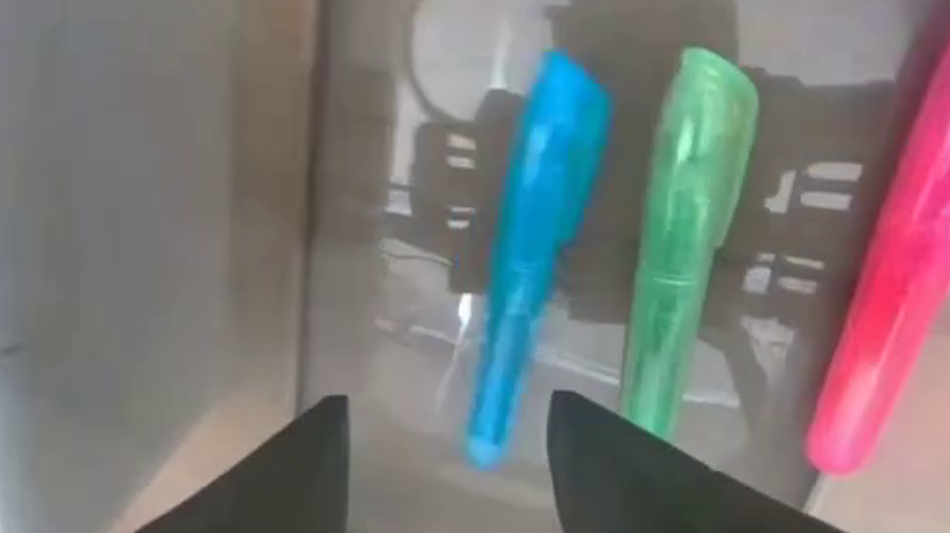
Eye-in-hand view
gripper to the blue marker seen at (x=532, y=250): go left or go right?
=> right
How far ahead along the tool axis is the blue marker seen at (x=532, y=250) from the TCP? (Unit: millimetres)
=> 24
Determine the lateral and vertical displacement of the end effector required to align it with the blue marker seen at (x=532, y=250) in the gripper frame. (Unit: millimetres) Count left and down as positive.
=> [-17, -24]
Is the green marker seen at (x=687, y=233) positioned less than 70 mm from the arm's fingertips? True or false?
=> True.
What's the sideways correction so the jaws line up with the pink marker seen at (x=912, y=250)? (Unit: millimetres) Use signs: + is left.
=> -76
